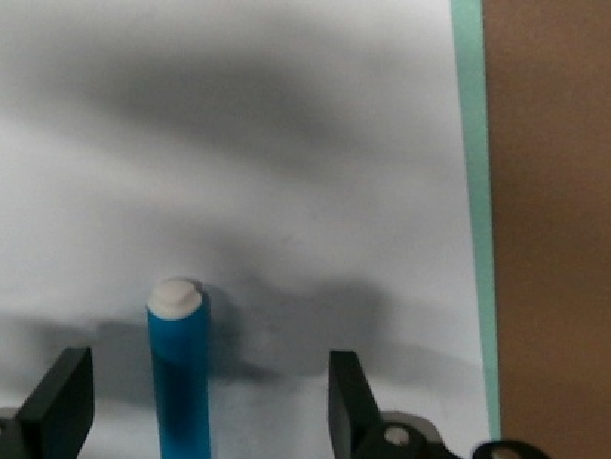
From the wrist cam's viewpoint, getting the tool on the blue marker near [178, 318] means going up.
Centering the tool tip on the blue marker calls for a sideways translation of one centimetre to the left.
